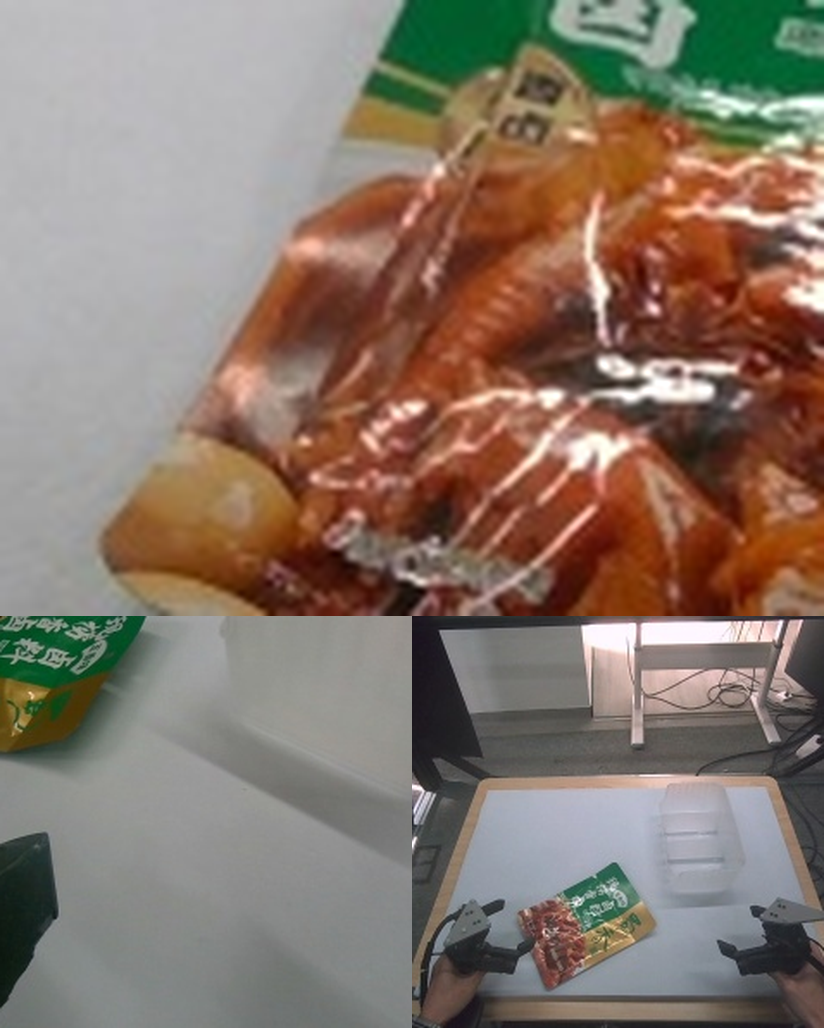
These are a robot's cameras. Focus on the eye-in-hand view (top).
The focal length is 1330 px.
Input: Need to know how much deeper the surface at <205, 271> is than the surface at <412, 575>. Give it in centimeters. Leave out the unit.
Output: 4.8
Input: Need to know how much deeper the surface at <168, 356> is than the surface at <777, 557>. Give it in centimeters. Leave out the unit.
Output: 4.0
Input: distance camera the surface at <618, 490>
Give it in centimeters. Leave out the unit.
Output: 15.5
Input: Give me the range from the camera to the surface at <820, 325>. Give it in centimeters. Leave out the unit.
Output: 16.8
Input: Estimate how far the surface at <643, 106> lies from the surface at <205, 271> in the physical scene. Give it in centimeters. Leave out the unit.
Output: 6.9
